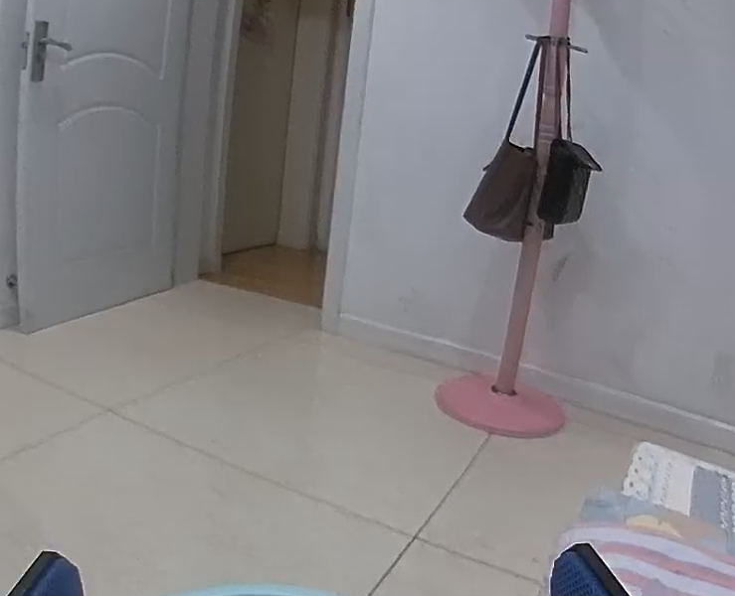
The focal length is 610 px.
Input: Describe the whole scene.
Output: A room with a pale tiled floor and white walls has a white door on the left next to an open doorway. A pink stand with two dark bags hanging from it is near the wall. Some patterned fabric lies at the lower right, and parts of the gripper show at the bottom edge.
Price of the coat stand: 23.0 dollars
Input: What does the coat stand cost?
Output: The coat stand costs 23.0 dollars.
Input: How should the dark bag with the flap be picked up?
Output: Lift its strap up and off the hook gently, so the stand doesn't tip.
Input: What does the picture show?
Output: It shows a room corner with a doorway, a light tiled floor and a pink stand holding bags.
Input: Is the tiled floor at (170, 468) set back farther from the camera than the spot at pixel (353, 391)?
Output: no
